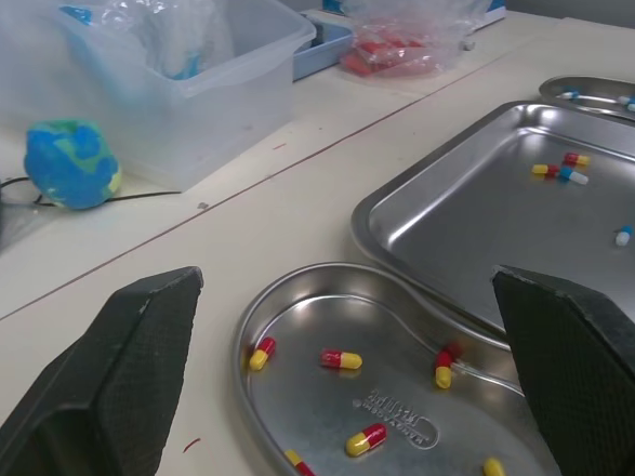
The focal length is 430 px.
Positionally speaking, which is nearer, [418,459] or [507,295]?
[507,295]

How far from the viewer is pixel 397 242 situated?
0.948 feet

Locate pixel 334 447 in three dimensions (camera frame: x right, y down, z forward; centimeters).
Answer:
(0.8, 9.2, 18.5)

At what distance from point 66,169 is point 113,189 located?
37 mm

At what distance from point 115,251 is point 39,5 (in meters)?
0.170

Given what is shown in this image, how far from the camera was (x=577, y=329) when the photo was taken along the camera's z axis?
0.071 meters

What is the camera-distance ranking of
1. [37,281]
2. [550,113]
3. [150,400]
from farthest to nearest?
1. [550,113]
2. [37,281]
3. [150,400]

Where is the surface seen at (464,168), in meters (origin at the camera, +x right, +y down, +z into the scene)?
(0.123, -0.058, 0.359)

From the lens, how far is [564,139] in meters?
0.408

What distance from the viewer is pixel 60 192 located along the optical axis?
0.957 ft

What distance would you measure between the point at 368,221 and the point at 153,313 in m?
0.211

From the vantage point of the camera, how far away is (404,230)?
29.9 centimetres

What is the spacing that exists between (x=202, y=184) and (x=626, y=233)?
1.023 feet

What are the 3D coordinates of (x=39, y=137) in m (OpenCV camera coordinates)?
(-0.184, -0.066, 0.276)

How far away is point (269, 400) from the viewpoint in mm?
199

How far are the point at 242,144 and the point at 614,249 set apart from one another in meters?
0.297

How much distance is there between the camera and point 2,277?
0.260m

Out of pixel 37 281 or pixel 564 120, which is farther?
pixel 564 120

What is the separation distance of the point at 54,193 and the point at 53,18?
0.115 metres

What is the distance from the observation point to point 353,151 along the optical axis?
0.384 m

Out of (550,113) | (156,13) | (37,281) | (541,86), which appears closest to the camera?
(37,281)

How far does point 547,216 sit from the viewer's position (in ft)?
1.027

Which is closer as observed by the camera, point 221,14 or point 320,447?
point 320,447
